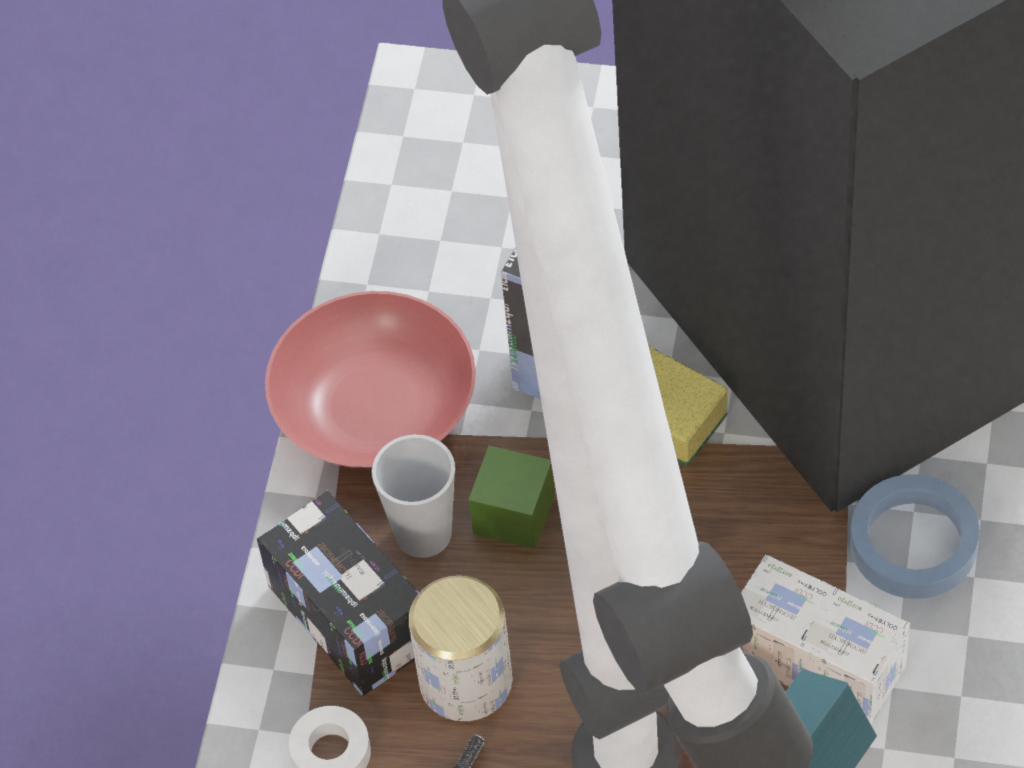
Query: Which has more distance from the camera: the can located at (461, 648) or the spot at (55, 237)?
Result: the spot at (55, 237)
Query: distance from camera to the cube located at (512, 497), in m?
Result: 2.56 metres
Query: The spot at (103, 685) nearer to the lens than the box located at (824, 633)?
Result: no
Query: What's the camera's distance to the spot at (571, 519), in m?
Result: 2.18 metres
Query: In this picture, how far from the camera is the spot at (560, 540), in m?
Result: 2.60 metres
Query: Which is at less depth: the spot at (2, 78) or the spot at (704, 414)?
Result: the spot at (704, 414)
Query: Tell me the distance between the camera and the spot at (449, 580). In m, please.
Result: 2.46 metres
